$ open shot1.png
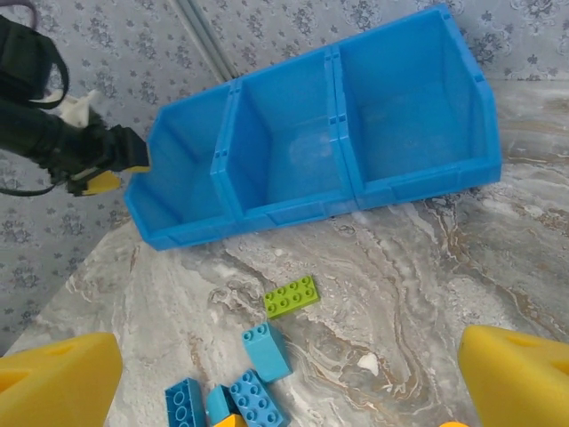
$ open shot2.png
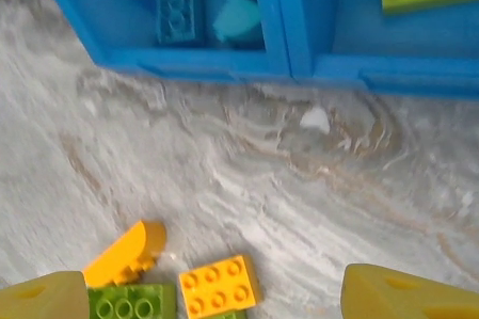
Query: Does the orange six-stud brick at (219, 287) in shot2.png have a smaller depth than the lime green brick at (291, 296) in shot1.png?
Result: yes
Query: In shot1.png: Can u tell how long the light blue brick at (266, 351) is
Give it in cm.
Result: approximately 5.8 cm
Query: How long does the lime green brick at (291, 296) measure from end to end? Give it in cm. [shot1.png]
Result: approximately 6.3 cm
